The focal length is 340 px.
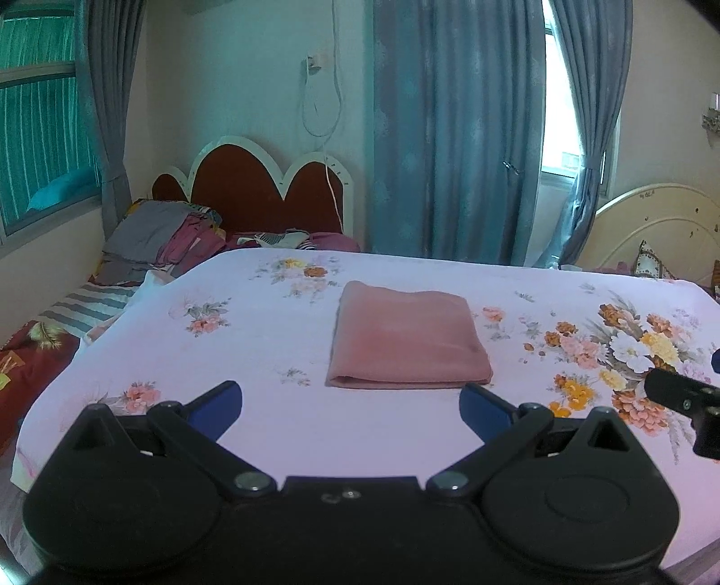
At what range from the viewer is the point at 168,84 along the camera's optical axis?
1617 millimetres

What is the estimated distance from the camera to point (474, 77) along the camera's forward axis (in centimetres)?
123.6

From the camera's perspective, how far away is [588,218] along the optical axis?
4.493ft

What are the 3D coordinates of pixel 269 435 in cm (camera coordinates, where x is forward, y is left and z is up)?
(39.3, 10.3, -16.7)

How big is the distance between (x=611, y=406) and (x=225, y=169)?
2013 mm

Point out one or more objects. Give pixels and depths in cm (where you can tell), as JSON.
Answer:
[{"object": "cream headboard", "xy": [652, 224]}, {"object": "pink folded cloth", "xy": [407, 335], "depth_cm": 55.4}, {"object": "blue curtains", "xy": [450, 134], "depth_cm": 141.0}, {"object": "scalloped red headboard", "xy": [252, 189], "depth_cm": 177.9}, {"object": "floral bedsheet", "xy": [252, 341], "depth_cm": 57.0}]

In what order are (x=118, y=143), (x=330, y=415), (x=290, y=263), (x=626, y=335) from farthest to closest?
(x=118, y=143) → (x=290, y=263) → (x=626, y=335) → (x=330, y=415)

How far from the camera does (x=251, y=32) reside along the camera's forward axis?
1394 millimetres

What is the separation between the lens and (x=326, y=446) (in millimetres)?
383

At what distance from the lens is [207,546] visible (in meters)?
0.041

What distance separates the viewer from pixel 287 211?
1798 mm

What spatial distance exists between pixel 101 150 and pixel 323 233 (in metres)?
1.495

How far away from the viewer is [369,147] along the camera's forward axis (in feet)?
5.246

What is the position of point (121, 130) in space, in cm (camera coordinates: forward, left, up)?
(153.4, 144.4, 109.2)

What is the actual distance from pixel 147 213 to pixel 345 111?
48.36 inches

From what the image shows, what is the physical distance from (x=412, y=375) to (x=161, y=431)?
0.425m

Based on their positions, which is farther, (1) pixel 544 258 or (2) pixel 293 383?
(1) pixel 544 258

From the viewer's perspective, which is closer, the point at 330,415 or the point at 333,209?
the point at 330,415
